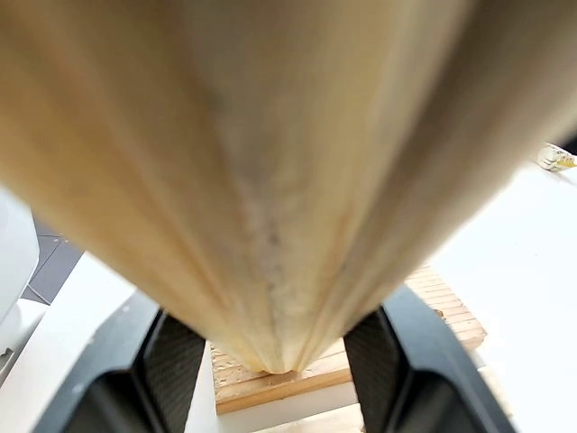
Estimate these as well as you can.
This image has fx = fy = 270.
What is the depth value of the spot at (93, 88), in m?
0.040
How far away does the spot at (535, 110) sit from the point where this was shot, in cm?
4.3
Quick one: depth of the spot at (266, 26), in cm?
3.5
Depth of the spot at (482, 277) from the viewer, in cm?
31.1
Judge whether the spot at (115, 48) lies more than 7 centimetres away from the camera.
nope
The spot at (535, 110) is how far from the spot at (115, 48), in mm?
64
